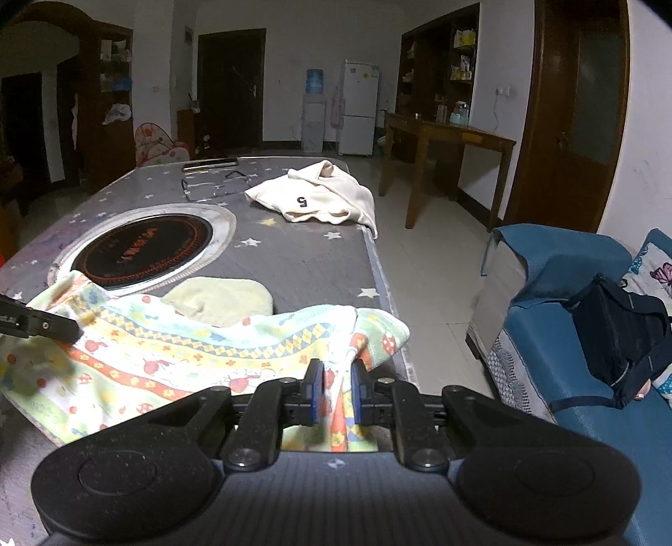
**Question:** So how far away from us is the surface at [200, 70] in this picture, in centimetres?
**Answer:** Its depth is about 356.3 cm.

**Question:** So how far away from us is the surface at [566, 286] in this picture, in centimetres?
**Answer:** Its depth is about 84.0 cm.

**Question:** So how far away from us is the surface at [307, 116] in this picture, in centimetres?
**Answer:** Its depth is about 409.3 cm.

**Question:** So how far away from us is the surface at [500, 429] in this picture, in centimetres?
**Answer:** Its depth is about 6.0 cm.

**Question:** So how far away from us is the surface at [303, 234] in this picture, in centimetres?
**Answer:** Its depth is about 43.6 cm.

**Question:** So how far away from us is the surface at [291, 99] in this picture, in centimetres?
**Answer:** Its depth is about 404.3 cm.

